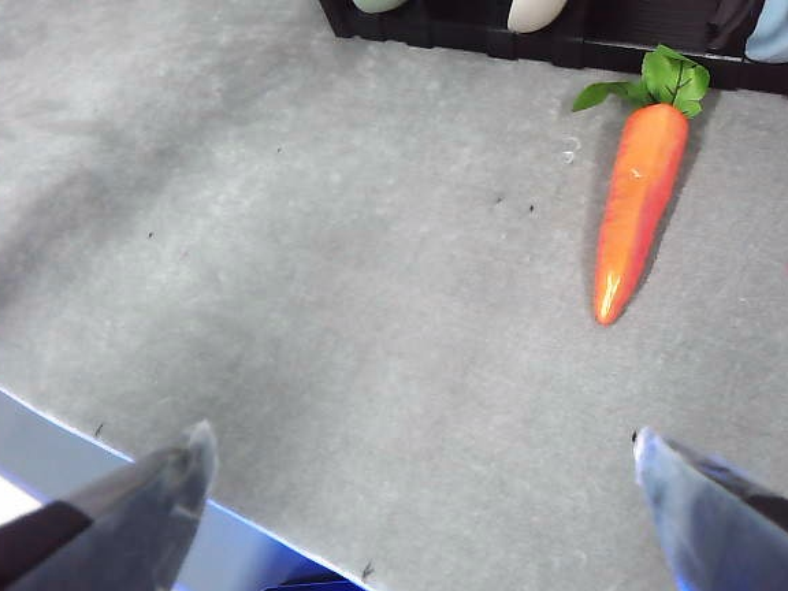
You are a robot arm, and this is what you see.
The approach-axis offset between the TCP and the carrot near <673, 82> is 11.9 inches.
Aligning the claw with the carrot near <673, 82> in the tool frame takes 6.0 inches right and 2.9 inches up.
